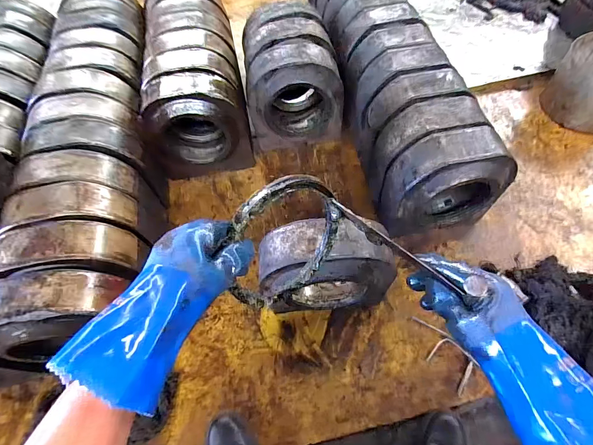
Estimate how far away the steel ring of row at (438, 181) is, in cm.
83.9
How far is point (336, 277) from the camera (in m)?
0.661
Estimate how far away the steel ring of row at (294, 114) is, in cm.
103.1
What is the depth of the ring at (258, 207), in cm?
44.4
